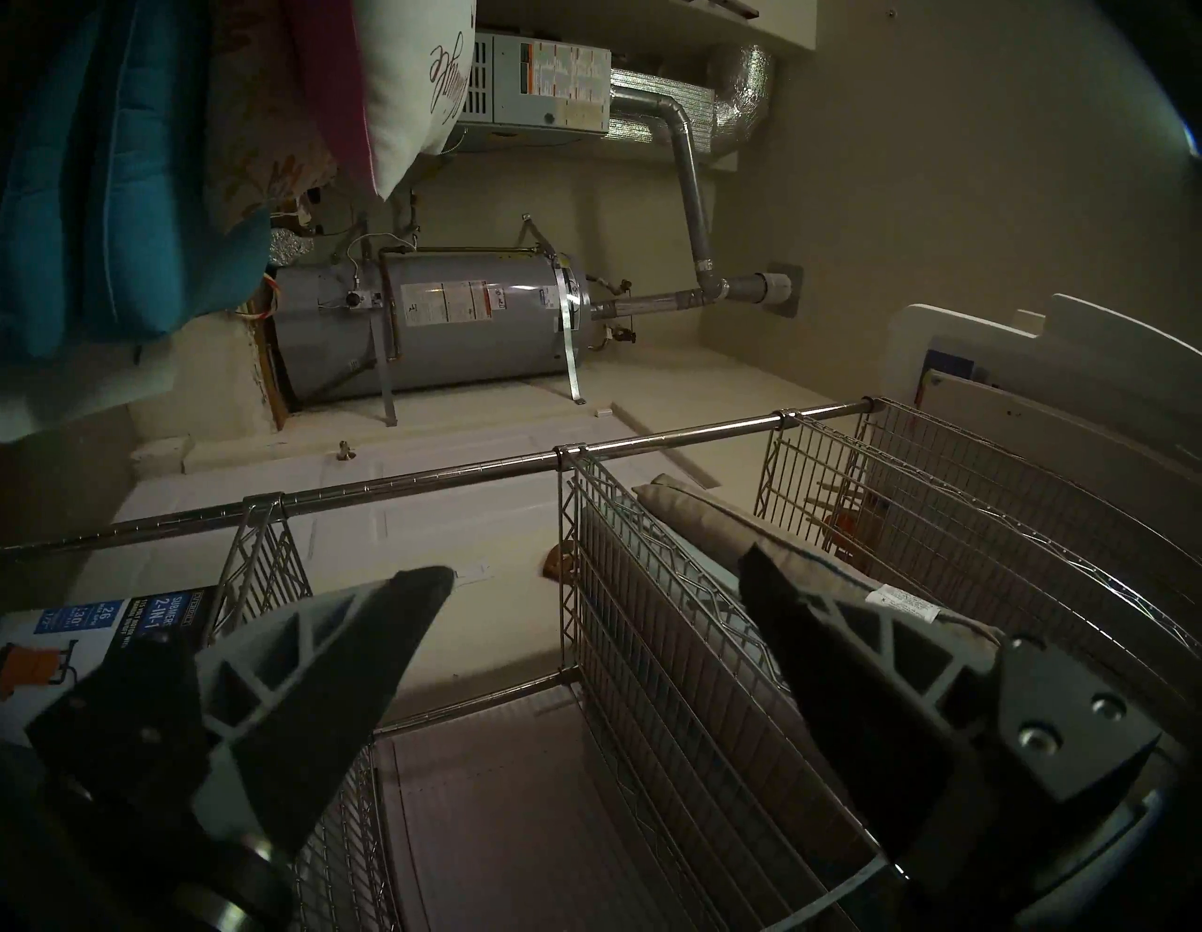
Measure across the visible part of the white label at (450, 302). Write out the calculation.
Actual size ≈ 38.1 cm
Edge pixels: (404, 306), (491, 299)
Size in the image = sqrt((491 - 404)^2 + (306 - 299)^2) = 87 px
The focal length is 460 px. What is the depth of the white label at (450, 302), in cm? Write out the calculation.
Distance from the camera = focal length * actual size / size in the image = 460 * 38.1 / 87 = 201.4 cm
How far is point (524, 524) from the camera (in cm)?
130.6
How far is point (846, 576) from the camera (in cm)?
41.5
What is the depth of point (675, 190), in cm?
268.1
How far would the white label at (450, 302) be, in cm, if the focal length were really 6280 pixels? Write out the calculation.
Distance from the camera = focal length * actual size / size in the image = 6280 * 38.1 / 87 = 2750.2 cm
